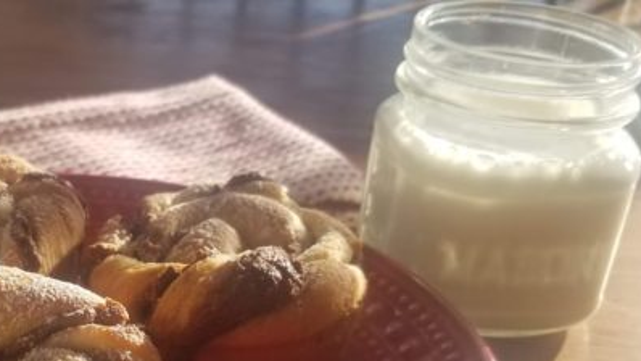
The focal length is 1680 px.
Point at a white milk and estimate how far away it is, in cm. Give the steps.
Location: (500, 216)
Edges: (368, 181), (616, 245)
Apparent size = √((616 − 368)² + (245 − 181)²) = 256 px
Physical size ≈ 7.2 cm
Depth = focal length × physical size ÷ apparent size = 1680 × 7.2 ÷ 256 = 47.2 cm
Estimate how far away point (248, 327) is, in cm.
41.1
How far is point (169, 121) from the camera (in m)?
0.614
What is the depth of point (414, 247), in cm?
48.8
